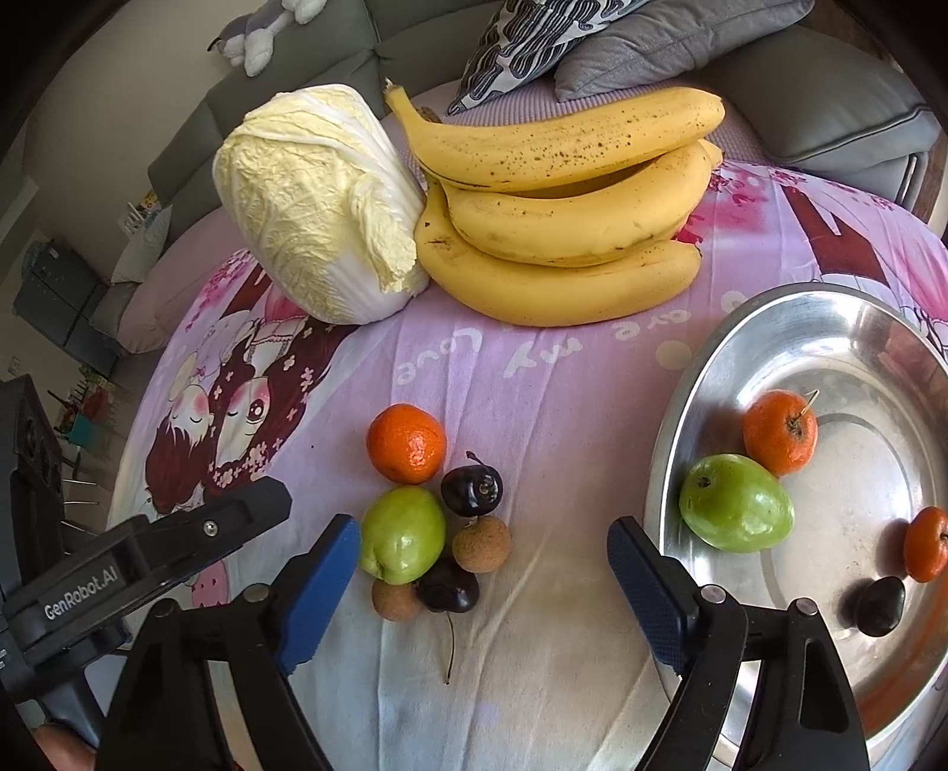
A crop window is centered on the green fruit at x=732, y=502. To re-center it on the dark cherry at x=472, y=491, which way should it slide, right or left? left
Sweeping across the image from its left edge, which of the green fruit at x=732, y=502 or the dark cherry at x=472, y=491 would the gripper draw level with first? the dark cherry
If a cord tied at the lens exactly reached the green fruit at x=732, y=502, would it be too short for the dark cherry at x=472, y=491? yes
